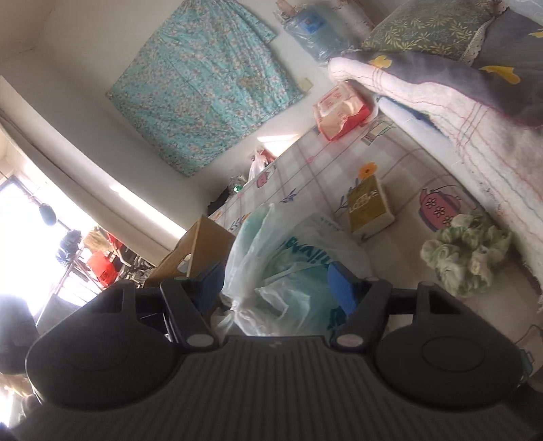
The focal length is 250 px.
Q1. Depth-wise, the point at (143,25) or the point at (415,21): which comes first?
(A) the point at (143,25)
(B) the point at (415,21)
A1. (B) the point at (415,21)

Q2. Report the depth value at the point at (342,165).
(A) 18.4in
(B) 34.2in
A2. (A) 18.4in

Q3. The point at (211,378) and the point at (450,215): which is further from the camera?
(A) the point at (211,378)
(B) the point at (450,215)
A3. (B) the point at (450,215)

